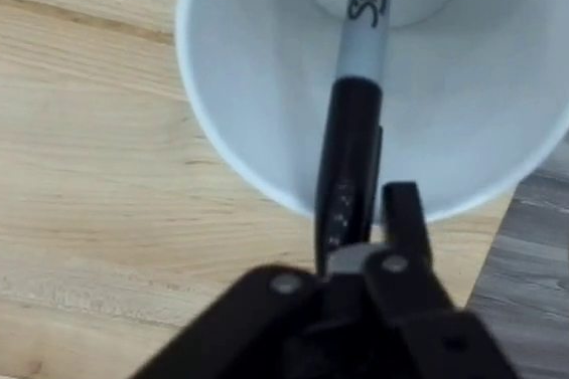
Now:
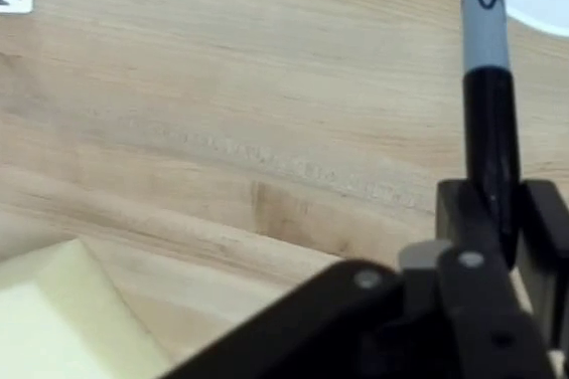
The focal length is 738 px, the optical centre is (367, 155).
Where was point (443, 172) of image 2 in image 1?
[155, 271]
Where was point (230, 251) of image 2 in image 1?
out of view
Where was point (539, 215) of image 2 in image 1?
on the gripper
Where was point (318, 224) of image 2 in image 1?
out of view
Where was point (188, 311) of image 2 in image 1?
out of view
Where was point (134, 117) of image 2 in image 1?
out of view
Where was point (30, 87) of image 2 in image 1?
out of view
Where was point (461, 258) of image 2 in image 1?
on the gripper
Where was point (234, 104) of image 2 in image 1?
out of view
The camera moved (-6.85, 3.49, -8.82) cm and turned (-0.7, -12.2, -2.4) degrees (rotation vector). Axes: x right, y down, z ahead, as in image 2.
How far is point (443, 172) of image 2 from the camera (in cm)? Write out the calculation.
Same point in image 1: (155, 271)
Lens distortion: small
With the camera's turn undone = (155, 271) rotated by (0.7, 12.2, 2.4) degrees = (314, 252)
Disparity in x = 314 − 443 = -129 px
Pixels from centre = 314 − 367 = -53 px
Depth = (focal length × move right − pixels from centre × move ahead) ÷ disparity = (738 × (-6.85) − (-53) × (-8.82)) ÷ (-129) = (-5055.3 − 467.46) ÷ (-129) = -5522.76 ÷ (-129) = 42.8 cm
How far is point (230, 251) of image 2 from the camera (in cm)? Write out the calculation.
Same point in image 1: out of view, so can't triangulate
Depth ≈ 49.2 cm
